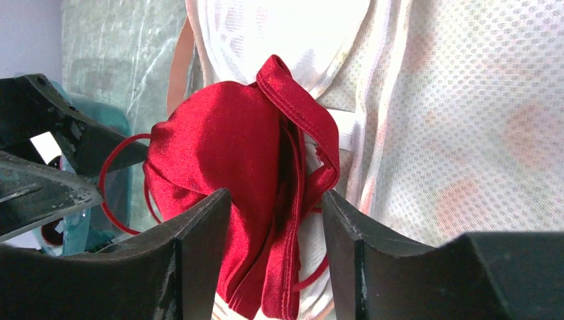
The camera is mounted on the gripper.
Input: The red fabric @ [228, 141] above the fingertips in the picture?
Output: yes
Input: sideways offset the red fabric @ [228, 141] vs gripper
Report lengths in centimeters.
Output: left by 2.9 centimeters
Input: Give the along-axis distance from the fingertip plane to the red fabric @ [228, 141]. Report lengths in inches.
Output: about 1.4 inches
